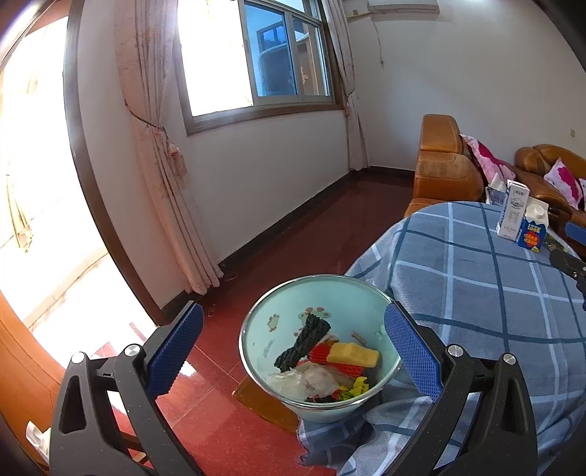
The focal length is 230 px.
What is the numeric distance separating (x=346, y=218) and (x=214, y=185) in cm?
112.8

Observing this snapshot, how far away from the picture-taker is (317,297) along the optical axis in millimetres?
391

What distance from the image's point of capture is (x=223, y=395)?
0.73 meters

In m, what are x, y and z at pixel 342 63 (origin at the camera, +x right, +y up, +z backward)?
(0.534, 1.913, -1.837)

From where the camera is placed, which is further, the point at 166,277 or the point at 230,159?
the point at 230,159

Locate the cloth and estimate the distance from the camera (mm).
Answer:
(476, 293), 263 mm

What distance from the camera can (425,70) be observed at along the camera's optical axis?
1631 mm

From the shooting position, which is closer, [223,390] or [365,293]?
[365,293]

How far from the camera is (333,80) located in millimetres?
1981

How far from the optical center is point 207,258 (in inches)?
41.96

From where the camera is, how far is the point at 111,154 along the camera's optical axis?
65.7 cm

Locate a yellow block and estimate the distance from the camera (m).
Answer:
[353, 354], 0.328 m

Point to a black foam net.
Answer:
[304, 341]

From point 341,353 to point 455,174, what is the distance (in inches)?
46.13

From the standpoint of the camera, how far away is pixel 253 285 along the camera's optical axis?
1297 millimetres

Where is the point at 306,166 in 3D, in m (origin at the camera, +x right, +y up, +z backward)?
(0.114, 0.639, -1.863)

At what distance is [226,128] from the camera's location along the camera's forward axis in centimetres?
114.2

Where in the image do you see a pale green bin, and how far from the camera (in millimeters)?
(278, 308), 370 millimeters

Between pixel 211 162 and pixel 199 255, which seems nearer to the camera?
pixel 199 255

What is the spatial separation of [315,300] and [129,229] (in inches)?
35.06

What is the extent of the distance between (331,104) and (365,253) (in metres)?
2.04
